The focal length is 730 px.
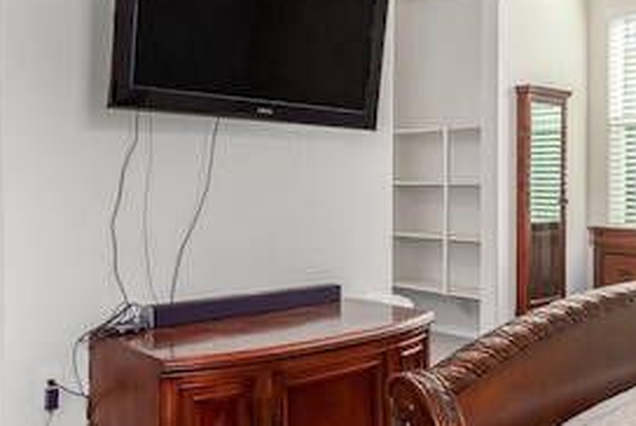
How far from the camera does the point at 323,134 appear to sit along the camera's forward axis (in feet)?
10.9

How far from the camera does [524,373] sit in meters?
1.49

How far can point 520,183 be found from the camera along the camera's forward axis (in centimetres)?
454

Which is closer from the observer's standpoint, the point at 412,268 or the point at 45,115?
the point at 45,115

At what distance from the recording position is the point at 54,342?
2.51 metres

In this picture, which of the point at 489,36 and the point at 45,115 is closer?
the point at 45,115

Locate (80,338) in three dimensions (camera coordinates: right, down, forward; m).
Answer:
(-0.84, 0.44, 2.57)

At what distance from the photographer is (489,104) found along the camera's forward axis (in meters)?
4.54

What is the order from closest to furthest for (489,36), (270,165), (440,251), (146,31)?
(146,31) < (270,165) < (489,36) < (440,251)

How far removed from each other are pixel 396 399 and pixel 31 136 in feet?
5.50

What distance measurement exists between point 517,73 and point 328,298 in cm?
223

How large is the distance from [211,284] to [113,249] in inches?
18.1

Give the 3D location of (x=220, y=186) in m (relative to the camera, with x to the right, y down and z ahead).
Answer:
(-0.40, -0.11, 2.96)

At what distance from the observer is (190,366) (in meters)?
2.15

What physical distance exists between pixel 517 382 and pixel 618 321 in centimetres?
42

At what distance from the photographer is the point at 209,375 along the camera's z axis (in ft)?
7.21

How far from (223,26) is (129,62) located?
1.34 ft

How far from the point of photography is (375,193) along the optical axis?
3.59 m

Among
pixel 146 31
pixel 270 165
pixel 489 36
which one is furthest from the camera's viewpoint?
pixel 489 36

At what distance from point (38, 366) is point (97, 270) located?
376mm

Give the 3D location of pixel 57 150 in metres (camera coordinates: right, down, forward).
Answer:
(-0.91, -0.22, 2.50)

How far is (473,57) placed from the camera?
17.4 ft
